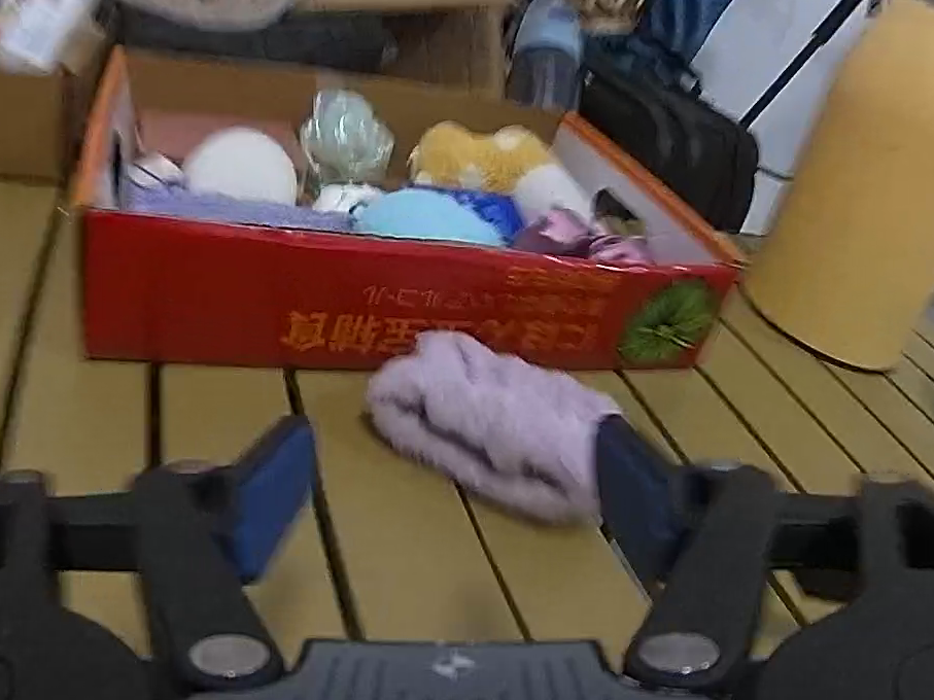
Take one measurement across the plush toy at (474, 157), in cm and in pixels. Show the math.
True size: about 9.2 cm
Edge pixels: (412, 152), (549, 163)
Size in pixels = sqrt((549 - 412)^2 + (163 - 152)^2) = 137 px
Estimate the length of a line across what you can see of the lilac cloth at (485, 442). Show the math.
True size: about 5.8 cm
Edge pixels: (467, 488), (520, 359)
Size in pixels = sqrt((520 - 467)^2 + (488 - 359)^2) = 139 px
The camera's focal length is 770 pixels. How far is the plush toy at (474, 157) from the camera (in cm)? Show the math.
Depth = focal length * true size / size in pixels = 770 * 9.2 / 137 = 51.7 cm
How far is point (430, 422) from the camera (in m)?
0.295
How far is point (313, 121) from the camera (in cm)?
48.2
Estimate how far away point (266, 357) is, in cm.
32.4
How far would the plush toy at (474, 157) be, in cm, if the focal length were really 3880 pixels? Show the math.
Depth = focal length * true size / size in pixels = 3880 * 9.2 / 137 = 260.6 cm
